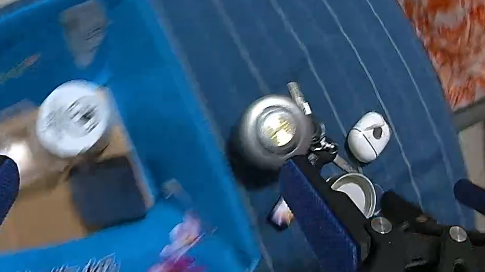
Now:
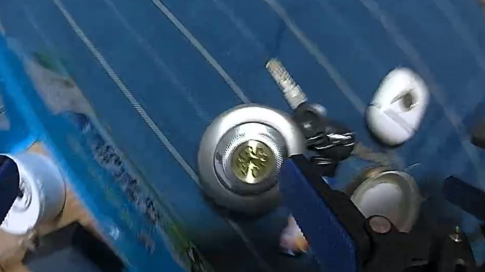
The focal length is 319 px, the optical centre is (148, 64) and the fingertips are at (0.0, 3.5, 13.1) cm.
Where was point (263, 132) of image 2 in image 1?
[289, 115]
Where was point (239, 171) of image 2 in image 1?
[273, 135]
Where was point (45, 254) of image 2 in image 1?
[85, 180]
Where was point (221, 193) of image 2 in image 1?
[255, 148]
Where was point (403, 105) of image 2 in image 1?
[375, 134]
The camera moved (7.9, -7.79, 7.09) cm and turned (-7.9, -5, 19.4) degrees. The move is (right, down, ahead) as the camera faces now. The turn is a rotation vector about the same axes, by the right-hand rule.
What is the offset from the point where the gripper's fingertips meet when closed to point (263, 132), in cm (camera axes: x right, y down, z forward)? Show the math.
Same point in image 1: (289, 115)
Lens distortion: large, but it has little effect on this depth
Corrected for the turn = (289, 115) rotated by (7.9, 5, -19.4) degrees = (325, 16)
Parallax in y = 16 - 132 = -116 px
Pixels from centre = 16 - 64 = -48 px
Depth = (focal length · move down - pixels from centre · move ahead) / parallax = (319 · (-7.79) - (-48) · 7.09) / (-116) = (-2485.01 - (-340.32)) / (-116) = -2144.69 / (-116) = 18.5 cm
Right of the camera ≈ 7.1 cm
Down from the camera ≈ 4.2 cm
Offset = (right, down, depth) - fingertips = (7.1, 4.2, 18.5) - (0.0, 3.5, 13.1) = (7.1, 0.7, 5.4) cm
Is that point where the fingertips would close? no
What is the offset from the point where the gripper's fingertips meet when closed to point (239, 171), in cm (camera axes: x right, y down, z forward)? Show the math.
Same point in image 1: (273, 135)
Lens distortion: large, but it has little effect on this depth
Corrected for the turn = (273, 135) rotated by (7.9, 5, -19.4) degrees = (314, 41)
Parallax in y = 41 - 171 = -130 px
Pixels from centre = 41 - 64 = -23 px
Depth = (focal length · move down - pixels from centre · move ahead) / parallax = (319 · (-7.79) - (-23) · 7.09) / (-130) = (-2485.01 - (-163.07)) / (-130) = -2321.94 / (-130) = 17.9 cm
Right of the camera ≈ 5.5 cm
Down from the camera ≈ 6.5 cm
Offset = (right, down, depth) - fingertips = (5.5, 6.5, 17.9) - (0.0, 3.5, 13.1) = (5.5, 3.0, 4.8) cm
Is that point where the fingertips would close? no
